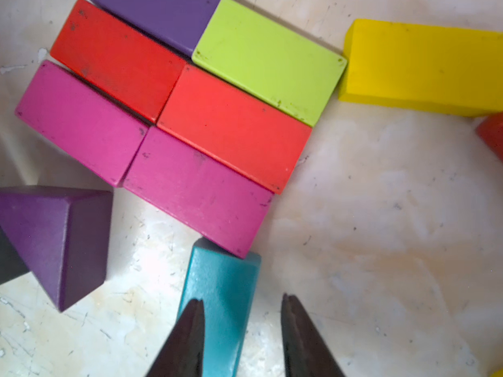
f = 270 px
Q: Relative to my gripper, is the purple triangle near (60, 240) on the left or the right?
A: Pretty sure it's left.
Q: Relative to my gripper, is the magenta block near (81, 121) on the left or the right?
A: Pretty sure it's left.
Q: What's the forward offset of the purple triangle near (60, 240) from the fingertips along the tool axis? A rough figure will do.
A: Close to 2 cm.
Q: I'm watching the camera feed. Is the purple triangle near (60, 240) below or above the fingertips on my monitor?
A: The purple triangle near (60, 240) appears above the fingertips in the photo.
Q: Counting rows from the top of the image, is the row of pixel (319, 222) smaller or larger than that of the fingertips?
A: The row number is smaller for pixel (319, 222).
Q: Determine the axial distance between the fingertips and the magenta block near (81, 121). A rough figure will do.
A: 5 cm more.
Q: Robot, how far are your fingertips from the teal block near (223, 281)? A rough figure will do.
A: It measures 2 cm.
